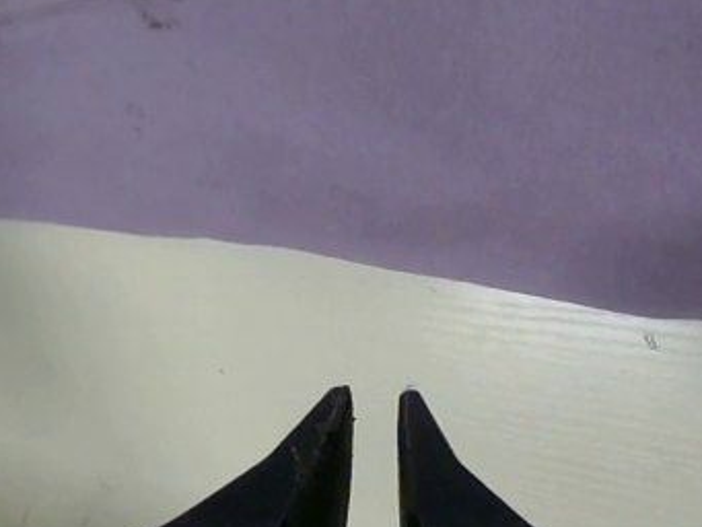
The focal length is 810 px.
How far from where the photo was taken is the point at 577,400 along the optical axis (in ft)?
0.77

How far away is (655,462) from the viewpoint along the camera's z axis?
0.742ft

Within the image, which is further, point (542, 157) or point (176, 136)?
point (176, 136)

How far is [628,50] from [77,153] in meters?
0.21

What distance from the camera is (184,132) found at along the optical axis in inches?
11.07

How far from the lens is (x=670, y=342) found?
0.21 m

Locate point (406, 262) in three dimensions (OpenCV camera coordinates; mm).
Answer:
(17, 0, 247)

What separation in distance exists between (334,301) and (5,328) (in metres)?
0.22

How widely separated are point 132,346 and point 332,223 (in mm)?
139

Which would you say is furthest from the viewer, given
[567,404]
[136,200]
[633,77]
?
[136,200]

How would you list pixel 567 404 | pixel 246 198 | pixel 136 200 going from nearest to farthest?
pixel 567 404 → pixel 246 198 → pixel 136 200

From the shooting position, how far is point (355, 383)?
11.22 inches

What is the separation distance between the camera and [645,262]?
20.3cm

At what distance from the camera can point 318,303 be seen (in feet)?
0.92

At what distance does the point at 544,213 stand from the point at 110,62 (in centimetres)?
16.3

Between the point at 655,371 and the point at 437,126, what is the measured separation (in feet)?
0.30

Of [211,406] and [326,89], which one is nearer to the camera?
[326,89]

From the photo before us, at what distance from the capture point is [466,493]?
0.10 metres

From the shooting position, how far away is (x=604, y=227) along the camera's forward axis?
8.13 inches

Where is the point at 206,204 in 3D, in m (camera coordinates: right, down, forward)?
(-0.050, -0.020, 0.288)

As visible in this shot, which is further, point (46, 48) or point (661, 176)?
point (46, 48)

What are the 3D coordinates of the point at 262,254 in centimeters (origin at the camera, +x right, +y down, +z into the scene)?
(-3.1, -0.3, 28.6)

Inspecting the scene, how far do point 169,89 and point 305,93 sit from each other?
5.7 cm
